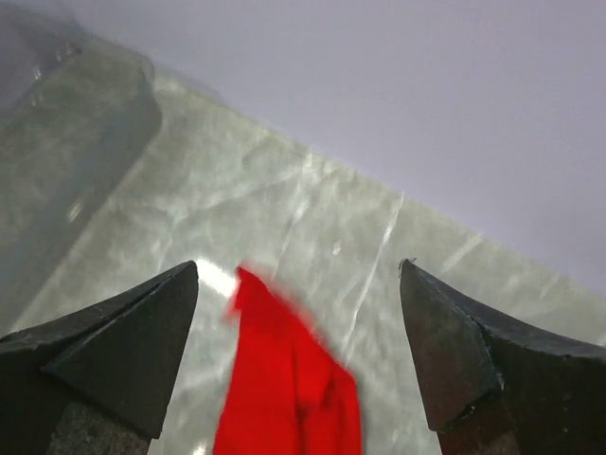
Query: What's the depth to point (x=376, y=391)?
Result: roughly 0.346 meters
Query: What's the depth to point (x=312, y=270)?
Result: roughly 0.393 meters
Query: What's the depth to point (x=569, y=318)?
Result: roughly 0.349 meters
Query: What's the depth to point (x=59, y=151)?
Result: roughly 0.487 meters
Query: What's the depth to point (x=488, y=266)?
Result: roughly 0.374 meters
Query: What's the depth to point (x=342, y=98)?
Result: roughly 0.361 meters
